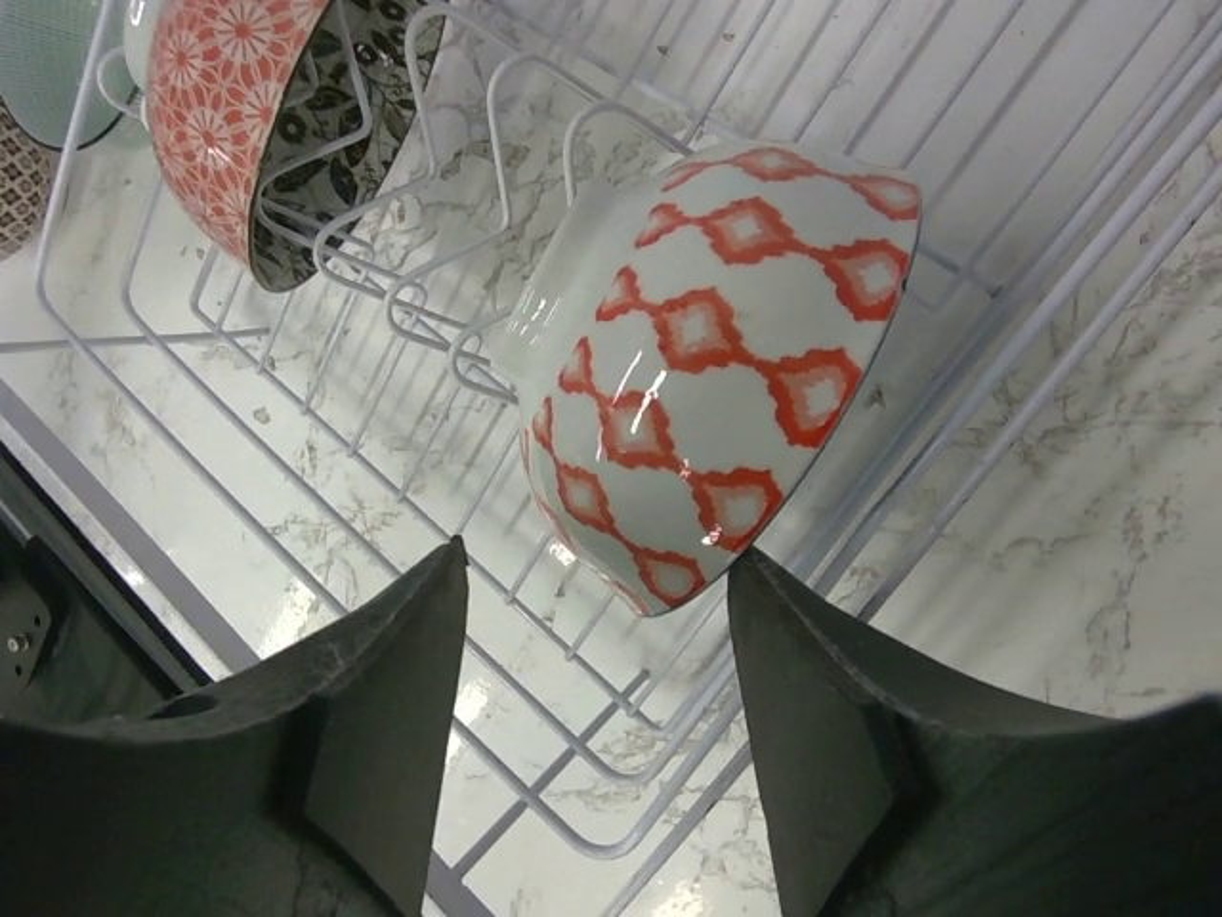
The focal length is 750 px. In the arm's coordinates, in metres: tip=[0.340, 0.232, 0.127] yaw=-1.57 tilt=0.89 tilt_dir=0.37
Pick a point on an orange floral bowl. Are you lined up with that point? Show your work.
Orange floral bowl: pixel (252, 81)
Where the gripper would land if lowered straight down: (742, 502)
Gap right in the picture ≈ -0.083 m
Gap up in the picture ≈ 0.108 m
Picture right, in the arm's axes = (cos(yaw), sin(yaw)) = (cos(-1.57), sin(-1.57)) = (0.001, -1.000)
Picture up, in the arm's axes = (-sin(yaw), cos(yaw)) = (1.000, 0.001)
Move = gap right * picture right + gap up * picture up = -0.083 * (0.001, -1.000) + 0.108 * (1.000, 0.001) = (0.108, 0.083) m
Target = tip + move = (0.340, 0.232) + (0.108, 0.083) = (0.448, 0.315) m
Distance to move = sqrt(0.108^2 + 0.083^2) = 0.136 m
Lined up (within 0.02 m)? 0.136 >= 0.02, so no
